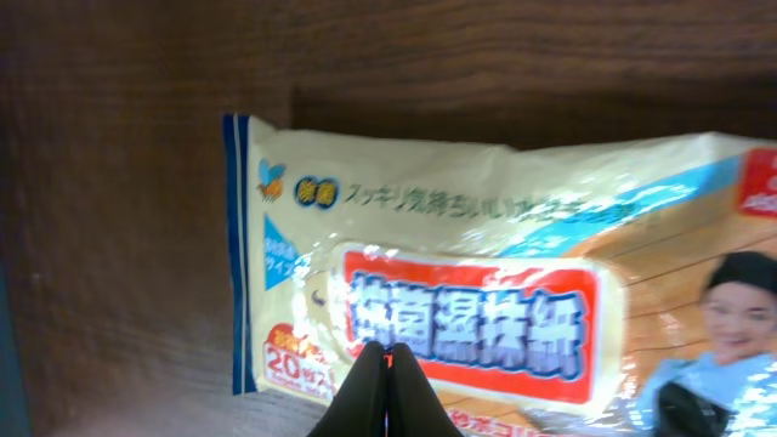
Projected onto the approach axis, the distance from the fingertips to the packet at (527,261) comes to 3.4 centimeters.
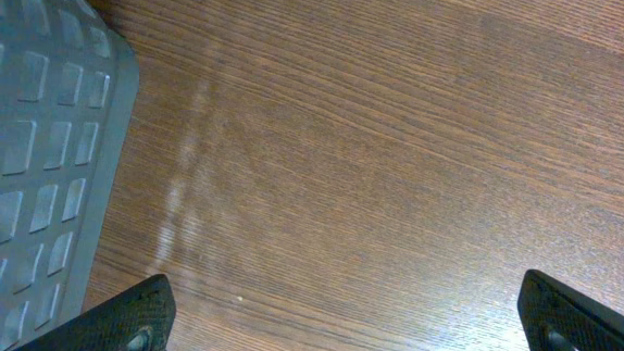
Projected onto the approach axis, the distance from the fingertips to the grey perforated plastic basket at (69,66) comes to 11.7 centimeters.
